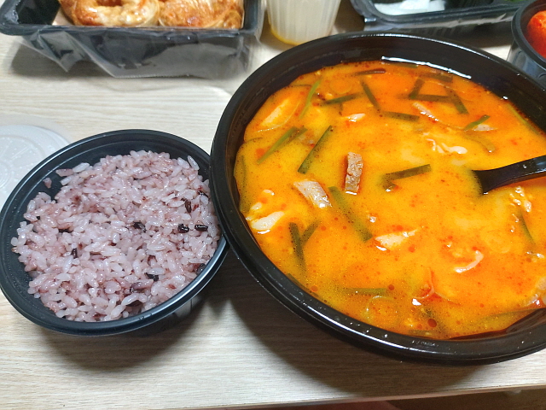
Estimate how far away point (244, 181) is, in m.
0.244
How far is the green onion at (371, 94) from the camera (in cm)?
28.8
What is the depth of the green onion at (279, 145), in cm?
26.3
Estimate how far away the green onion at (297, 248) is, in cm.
22.5
